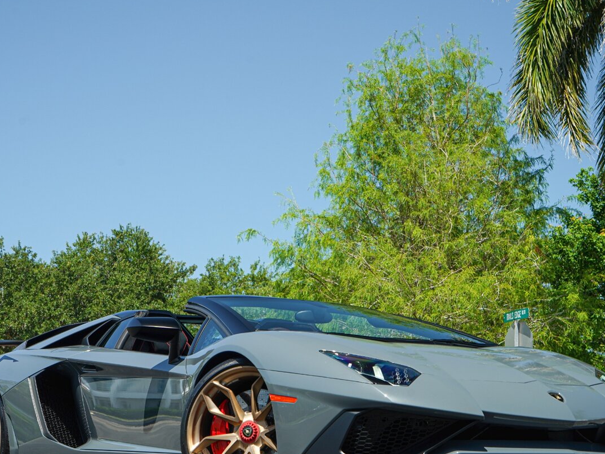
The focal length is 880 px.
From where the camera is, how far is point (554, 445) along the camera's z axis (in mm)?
4062

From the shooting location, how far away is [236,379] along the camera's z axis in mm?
4319

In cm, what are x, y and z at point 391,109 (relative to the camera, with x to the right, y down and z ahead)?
(243, -322, 2423)

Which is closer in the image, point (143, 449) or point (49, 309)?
point (143, 449)

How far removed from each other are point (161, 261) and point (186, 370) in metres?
60.4

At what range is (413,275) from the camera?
20.7 m

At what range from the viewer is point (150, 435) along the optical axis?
4754 millimetres

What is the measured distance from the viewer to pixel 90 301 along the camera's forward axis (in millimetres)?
54515

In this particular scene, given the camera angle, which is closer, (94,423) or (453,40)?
(94,423)

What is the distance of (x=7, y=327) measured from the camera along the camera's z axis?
51.7 metres

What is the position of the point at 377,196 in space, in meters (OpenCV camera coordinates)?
(1.90, -0.77, 22.53)

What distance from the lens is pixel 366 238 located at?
71.7 ft

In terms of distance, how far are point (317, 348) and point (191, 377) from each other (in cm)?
80

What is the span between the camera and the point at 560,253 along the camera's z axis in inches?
1193

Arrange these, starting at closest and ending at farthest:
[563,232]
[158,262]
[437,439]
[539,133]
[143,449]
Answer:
[437,439]
[143,449]
[539,133]
[563,232]
[158,262]

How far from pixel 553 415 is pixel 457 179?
59.6 ft

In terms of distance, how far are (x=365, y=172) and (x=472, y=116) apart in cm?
323

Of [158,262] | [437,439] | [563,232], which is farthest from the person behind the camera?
[158,262]

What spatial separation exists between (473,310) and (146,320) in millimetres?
16278

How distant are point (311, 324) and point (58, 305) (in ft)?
166

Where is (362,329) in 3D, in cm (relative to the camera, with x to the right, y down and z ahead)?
(34, 59, 505)

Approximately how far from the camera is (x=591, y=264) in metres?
30.5

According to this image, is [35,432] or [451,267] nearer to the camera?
[35,432]
